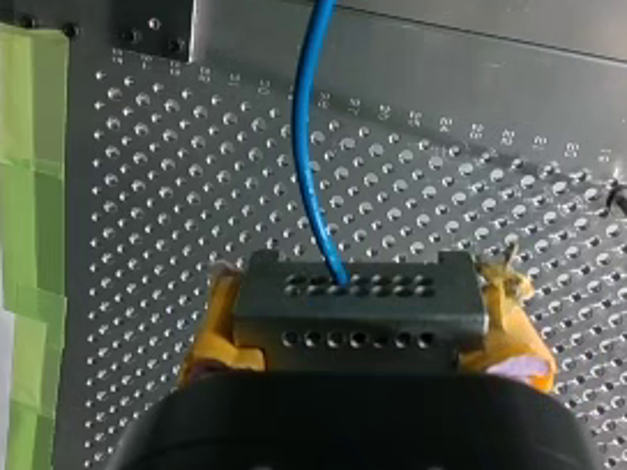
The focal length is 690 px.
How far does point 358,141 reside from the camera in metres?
0.451

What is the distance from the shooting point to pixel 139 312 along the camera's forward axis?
529mm

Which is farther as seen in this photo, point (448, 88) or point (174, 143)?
point (174, 143)

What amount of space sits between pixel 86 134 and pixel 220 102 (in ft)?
0.326

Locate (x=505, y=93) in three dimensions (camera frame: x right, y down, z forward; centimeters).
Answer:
(11.9, -8.7, 42.2)

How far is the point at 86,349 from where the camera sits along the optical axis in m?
0.550

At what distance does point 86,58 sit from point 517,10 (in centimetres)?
27.6

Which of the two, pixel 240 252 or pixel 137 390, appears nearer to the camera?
pixel 240 252

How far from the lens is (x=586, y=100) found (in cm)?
41.4

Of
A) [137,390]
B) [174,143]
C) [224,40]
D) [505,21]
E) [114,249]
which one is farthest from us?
[137,390]

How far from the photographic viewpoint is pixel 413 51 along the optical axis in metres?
0.425

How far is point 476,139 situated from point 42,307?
350mm

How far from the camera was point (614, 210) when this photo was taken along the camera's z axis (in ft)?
1.414

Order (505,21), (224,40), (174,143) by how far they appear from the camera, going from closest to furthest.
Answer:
1. (505,21)
2. (224,40)
3. (174,143)

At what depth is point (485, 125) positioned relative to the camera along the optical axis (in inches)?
16.97

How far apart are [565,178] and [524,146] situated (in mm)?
34

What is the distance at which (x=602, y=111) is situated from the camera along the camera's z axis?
41.4 cm

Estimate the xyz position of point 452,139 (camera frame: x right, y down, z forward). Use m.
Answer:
(0.089, -0.061, 0.438)

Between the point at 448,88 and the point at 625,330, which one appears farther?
the point at 625,330

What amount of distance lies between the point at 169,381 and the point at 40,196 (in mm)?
168

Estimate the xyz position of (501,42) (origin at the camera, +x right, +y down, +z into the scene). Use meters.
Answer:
(0.113, -0.115, 0.413)

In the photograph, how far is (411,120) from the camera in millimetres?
439

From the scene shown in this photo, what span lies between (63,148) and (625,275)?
1.285 ft
